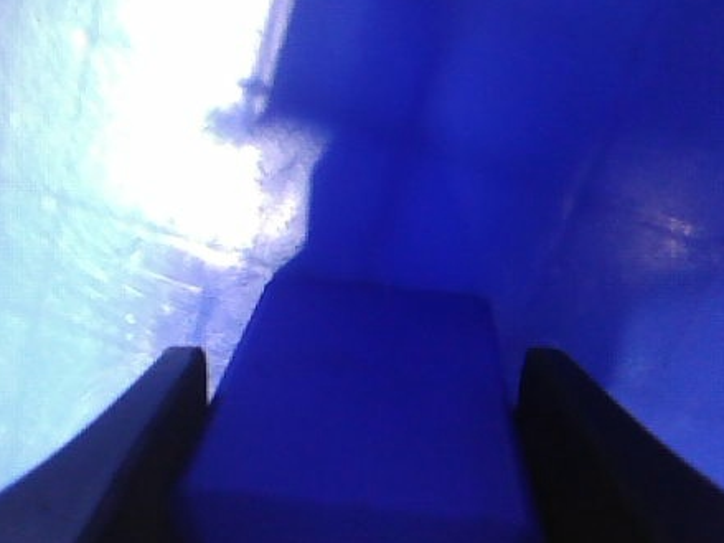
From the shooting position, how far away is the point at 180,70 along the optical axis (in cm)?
14.0

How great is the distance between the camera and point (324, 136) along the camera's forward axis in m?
0.143

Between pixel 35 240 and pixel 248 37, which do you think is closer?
pixel 248 37

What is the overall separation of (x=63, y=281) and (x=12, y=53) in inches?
1.72

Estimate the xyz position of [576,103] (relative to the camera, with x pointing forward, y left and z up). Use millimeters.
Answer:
(136, -36, 28)

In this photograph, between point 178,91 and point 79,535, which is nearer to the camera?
point 79,535

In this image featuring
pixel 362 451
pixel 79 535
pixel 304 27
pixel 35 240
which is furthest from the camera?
pixel 35 240

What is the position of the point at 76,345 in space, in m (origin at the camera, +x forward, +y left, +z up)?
(0.165, 0.057, -0.015)

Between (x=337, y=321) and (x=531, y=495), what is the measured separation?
37 mm

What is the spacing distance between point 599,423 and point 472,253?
61mm

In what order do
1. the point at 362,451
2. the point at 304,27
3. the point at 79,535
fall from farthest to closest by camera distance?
the point at 304,27, the point at 362,451, the point at 79,535

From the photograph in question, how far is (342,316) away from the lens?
0.400 ft

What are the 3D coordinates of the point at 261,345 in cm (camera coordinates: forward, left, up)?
(11.3, 1.4, -1.0)

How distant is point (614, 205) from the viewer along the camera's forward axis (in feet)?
0.469

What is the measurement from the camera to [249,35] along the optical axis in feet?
0.448

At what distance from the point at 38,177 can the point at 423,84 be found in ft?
0.240

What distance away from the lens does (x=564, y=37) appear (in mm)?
132

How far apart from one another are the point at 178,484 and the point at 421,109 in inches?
2.96

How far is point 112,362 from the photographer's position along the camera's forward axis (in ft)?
0.545

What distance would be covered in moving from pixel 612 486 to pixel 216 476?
0.136ft

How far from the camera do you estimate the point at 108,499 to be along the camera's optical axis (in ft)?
0.254

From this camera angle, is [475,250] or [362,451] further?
[475,250]

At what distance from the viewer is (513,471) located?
0.304 ft
